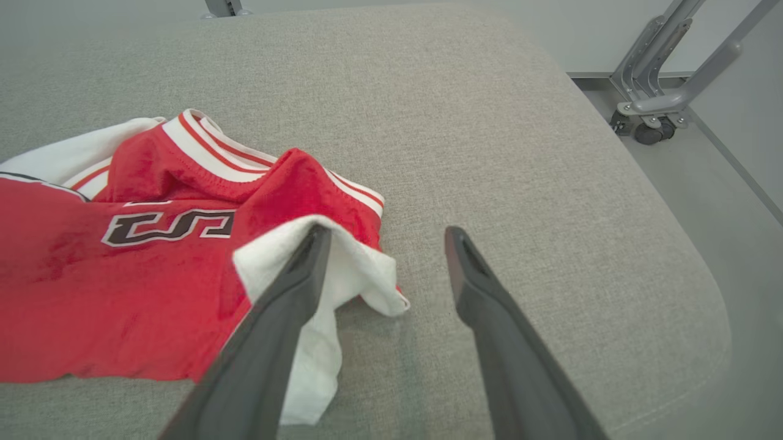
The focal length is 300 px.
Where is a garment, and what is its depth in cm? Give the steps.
Location: (122, 274)
Edge pixels: (183, 379), (220, 130)
Size in the image = √((220 − 183)² + (379 − 130)²) = 252 px
Real size ≈ 14.2 cm
Distance = focal length × real size / size in the image = 300 × 14.2 / 252 = 16.9 cm
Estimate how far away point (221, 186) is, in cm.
16.8
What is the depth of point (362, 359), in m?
0.17
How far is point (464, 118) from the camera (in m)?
0.26
